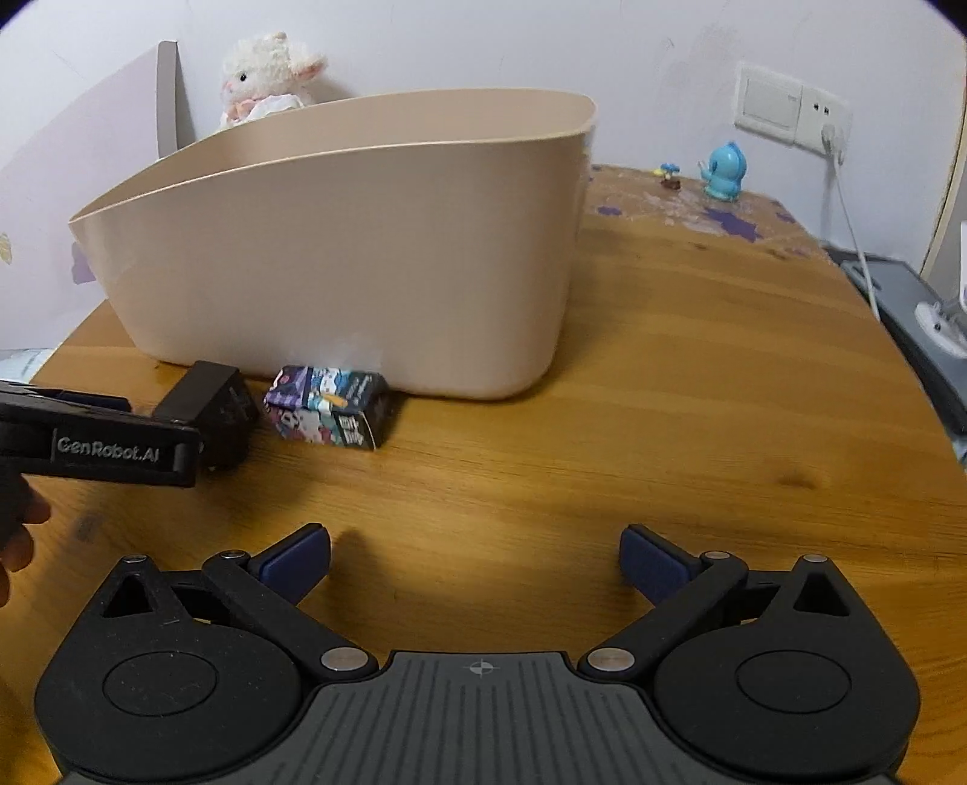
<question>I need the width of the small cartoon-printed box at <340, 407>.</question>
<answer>Approximately 34 mm.</answer>
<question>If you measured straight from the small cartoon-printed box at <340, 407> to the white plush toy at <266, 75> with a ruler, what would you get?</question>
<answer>Estimated: 493 mm.</answer>
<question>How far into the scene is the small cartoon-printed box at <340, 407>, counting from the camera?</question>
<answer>The camera is 181 mm from the small cartoon-printed box at <340, 407>.</answer>
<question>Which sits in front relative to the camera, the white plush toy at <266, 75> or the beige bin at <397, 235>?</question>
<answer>It's the beige bin.</answer>
